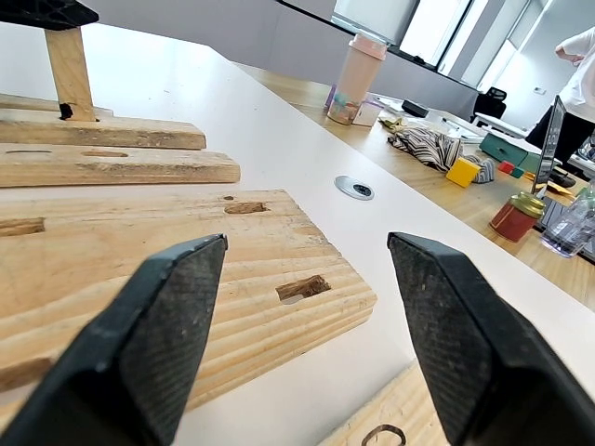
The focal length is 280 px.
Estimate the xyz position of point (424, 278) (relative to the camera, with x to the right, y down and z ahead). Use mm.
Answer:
(33, 12, 75)

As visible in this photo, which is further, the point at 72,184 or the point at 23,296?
the point at 72,184

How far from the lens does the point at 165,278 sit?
0.210 ft

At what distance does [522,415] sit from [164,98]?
1.679 ft

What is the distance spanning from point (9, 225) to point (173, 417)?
16.1 centimetres

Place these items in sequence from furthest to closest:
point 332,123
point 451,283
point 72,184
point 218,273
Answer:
point 332,123 → point 72,184 → point 218,273 → point 451,283

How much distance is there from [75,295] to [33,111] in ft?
0.780

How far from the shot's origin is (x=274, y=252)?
0.195 metres

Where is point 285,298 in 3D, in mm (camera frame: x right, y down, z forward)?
(-10, 39, 169)

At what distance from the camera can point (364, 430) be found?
13.0 centimetres

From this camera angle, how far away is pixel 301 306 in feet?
0.541

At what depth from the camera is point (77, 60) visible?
0.806 feet

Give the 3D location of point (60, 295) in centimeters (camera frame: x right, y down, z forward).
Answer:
(-11.1, 2.9, 13.0)

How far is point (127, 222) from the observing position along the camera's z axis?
17.6 centimetres

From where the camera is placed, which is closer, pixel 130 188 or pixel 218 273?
pixel 218 273

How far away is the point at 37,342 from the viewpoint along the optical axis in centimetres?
11.4

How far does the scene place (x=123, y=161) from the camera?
240 millimetres

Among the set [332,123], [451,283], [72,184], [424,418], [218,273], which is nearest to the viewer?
[451,283]

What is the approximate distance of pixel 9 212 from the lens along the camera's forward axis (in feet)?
0.511

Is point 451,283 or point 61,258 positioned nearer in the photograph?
point 451,283

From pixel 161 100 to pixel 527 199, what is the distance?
56.5 centimetres

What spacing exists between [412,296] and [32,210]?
0.677ft

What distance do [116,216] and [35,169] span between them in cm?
8.9
